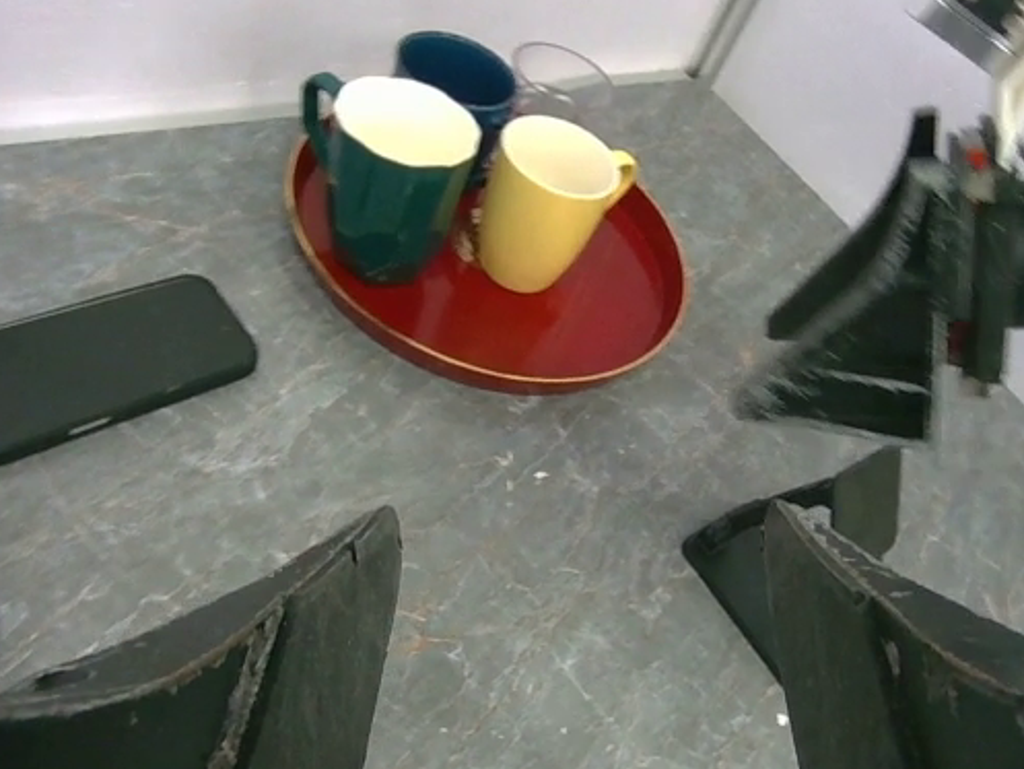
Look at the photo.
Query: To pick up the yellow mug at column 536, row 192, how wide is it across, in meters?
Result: About 0.078 m.
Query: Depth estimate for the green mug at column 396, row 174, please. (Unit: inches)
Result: About 17.9 in.
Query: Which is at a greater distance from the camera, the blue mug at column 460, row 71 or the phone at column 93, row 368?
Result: The blue mug.
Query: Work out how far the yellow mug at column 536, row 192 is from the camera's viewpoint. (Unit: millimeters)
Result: About 507 mm.
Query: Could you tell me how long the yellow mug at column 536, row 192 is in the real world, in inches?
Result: About 4.7 in.
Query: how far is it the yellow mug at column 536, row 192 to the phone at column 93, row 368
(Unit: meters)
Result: About 0.270 m.
